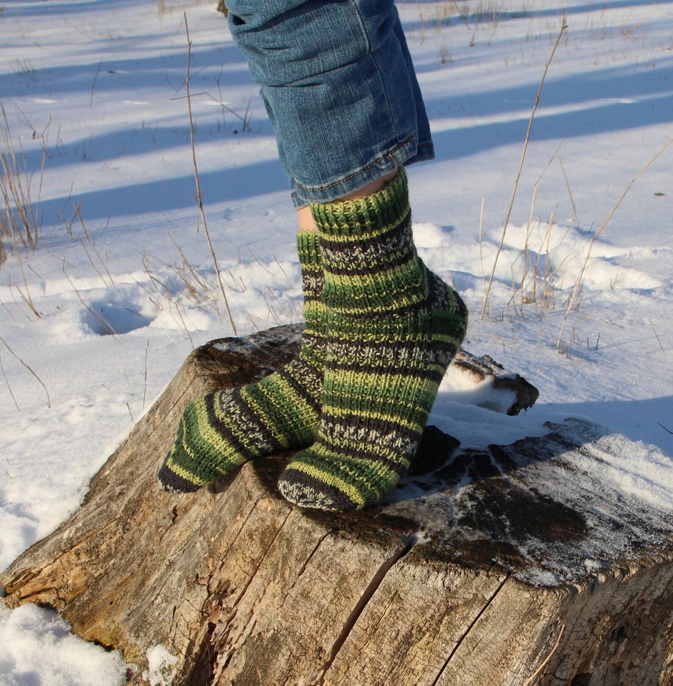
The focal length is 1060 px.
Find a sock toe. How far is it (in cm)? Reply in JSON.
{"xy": [312, 492], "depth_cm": 104.0}
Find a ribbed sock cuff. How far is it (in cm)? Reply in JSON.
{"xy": [364, 211], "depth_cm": 101.6}
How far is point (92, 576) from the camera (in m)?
1.24
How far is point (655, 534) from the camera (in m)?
1.04
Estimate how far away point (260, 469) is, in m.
1.13
